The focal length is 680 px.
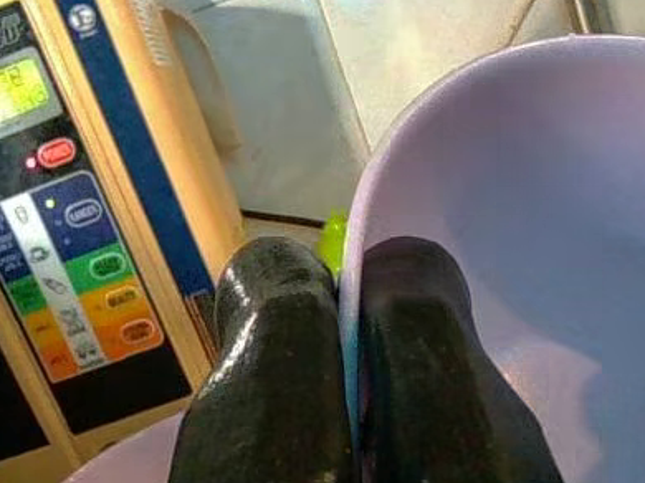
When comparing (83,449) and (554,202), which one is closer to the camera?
(554,202)

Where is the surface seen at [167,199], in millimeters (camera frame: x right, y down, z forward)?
(-78, -21, 332)

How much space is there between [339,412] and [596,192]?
0.343ft

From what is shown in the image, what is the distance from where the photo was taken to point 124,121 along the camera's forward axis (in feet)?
1.061

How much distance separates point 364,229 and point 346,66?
1.330ft

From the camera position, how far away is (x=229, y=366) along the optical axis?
0.226ft

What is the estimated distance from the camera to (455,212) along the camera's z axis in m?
0.131

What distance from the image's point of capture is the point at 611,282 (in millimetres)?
152

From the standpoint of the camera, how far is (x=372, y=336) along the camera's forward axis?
0.251ft

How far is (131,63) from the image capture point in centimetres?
31.9

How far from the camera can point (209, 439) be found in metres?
0.062

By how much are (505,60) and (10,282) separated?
0.297 meters

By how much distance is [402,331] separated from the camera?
73mm

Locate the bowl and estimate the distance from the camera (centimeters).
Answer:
[581,260], 15.0 centimeters

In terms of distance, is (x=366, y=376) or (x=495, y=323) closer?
(x=366, y=376)

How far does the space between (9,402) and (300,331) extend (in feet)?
1.103

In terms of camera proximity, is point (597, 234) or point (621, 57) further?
point (597, 234)

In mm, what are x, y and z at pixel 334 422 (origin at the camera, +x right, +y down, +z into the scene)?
(1, 17, 62)
